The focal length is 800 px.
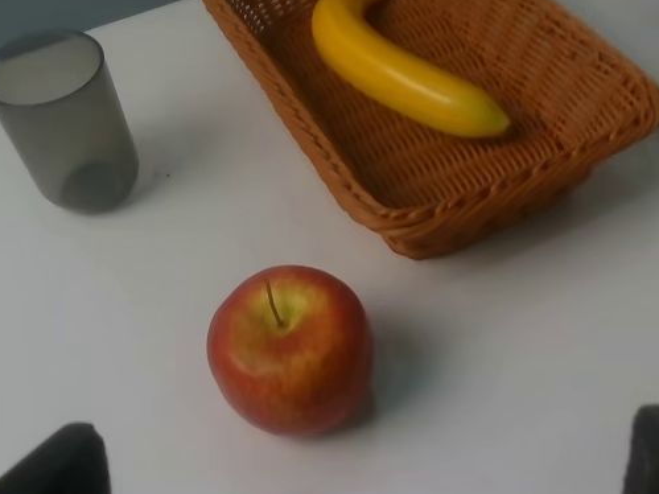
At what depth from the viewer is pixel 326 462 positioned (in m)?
0.41

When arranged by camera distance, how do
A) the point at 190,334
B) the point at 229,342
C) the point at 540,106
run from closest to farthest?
the point at 229,342
the point at 190,334
the point at 540,106

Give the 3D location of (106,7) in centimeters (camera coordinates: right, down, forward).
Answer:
(-19.8, -21.3, 72.0)

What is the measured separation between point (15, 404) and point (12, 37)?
38.5 centimetres

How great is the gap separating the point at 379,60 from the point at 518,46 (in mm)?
105

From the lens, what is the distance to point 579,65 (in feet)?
1.73

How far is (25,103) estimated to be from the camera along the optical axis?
0.50 metres

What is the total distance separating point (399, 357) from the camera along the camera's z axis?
1.475ft

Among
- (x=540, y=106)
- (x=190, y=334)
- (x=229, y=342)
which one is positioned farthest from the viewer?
(x=540, y=106)

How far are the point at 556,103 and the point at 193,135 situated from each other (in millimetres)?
255

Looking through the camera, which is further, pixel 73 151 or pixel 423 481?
pixel 73 151

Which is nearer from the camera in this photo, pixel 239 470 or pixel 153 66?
pixel 239 470

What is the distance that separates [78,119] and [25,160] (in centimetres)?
6.2

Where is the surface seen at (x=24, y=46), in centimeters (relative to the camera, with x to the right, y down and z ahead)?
(-18.6, -12.2, 49.8)

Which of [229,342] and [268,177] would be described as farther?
[268,177]

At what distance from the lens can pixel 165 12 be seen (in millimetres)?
676

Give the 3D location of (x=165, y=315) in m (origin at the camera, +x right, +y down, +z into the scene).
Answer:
(-0.097, 0.040, 0.480)

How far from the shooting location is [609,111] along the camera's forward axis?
0.51 m

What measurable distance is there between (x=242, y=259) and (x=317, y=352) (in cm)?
13.9

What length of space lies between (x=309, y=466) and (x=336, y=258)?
0.446 ft

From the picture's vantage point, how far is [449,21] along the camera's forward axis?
62.7 centimetres

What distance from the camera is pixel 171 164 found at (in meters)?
0.56

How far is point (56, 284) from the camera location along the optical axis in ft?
1.64
